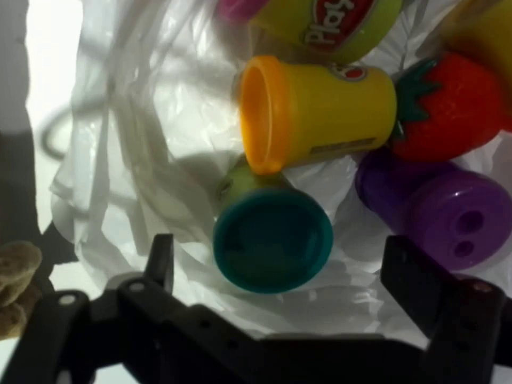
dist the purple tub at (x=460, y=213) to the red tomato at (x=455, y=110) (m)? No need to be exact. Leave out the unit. 0.04
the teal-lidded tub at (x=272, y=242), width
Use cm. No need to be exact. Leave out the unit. 5
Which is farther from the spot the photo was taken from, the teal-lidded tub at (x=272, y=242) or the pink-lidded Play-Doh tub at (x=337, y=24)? teal-lidded tub
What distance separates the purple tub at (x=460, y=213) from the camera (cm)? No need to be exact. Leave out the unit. 16
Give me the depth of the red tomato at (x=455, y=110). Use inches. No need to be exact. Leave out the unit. 6
